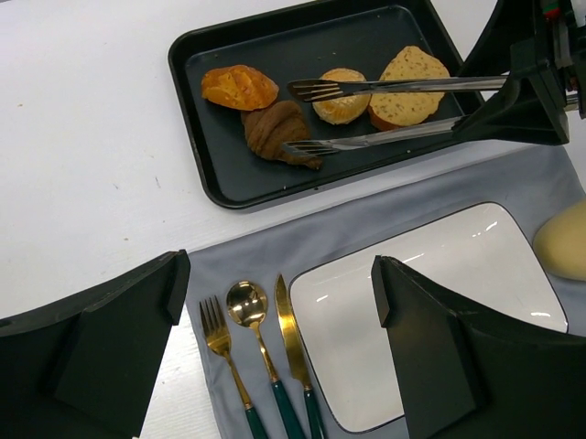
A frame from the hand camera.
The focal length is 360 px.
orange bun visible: yes
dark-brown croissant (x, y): x=273, y=131
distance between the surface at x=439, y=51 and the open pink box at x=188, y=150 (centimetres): no open pink box in view
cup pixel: not in this picture
